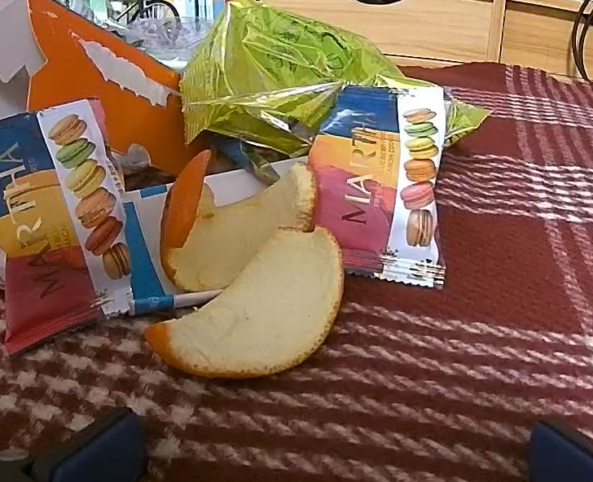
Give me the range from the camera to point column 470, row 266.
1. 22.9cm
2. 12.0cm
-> 1.
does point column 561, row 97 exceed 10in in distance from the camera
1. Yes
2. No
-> 1.
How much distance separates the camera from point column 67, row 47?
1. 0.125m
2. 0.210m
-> 2.
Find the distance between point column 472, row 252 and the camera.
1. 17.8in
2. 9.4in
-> 2.
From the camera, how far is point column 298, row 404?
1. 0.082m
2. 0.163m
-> 2.
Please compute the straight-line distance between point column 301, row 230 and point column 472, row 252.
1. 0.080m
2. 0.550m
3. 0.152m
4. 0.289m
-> 1.
